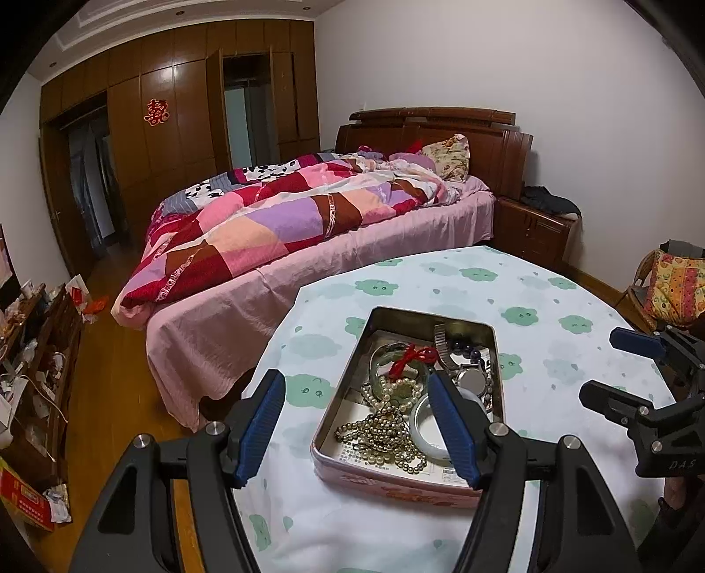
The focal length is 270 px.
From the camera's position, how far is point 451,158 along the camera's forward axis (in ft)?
5.078

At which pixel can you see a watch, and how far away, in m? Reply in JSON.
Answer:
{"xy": [469, 378], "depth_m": 0.247}

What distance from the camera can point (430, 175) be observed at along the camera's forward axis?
4.461ft

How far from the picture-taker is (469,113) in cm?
147.4

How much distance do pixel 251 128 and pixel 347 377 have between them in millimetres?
3977

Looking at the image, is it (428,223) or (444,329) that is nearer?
(444,329)

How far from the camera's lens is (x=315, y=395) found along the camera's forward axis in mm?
263

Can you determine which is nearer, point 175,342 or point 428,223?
point 175,342

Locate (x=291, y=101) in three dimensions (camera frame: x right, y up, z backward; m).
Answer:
(-0.785, 2.470, -2.557)

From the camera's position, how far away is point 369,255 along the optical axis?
1.009 m

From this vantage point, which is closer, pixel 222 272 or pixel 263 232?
pixel 222 272

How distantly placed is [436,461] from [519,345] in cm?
20.3

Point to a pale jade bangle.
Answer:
(424, 427)

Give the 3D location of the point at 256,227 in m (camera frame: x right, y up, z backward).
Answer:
(-0.324, 0.249, -0.821)

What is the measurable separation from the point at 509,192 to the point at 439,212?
0.679 meters

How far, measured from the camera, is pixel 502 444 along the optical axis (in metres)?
0.063

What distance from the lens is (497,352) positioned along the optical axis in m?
0.251

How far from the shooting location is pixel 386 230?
106.2cm

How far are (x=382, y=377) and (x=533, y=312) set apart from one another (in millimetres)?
274
